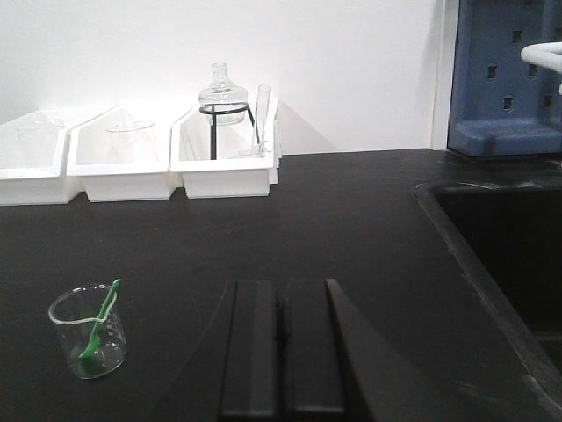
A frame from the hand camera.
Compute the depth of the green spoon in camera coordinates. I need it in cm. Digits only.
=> 33.3
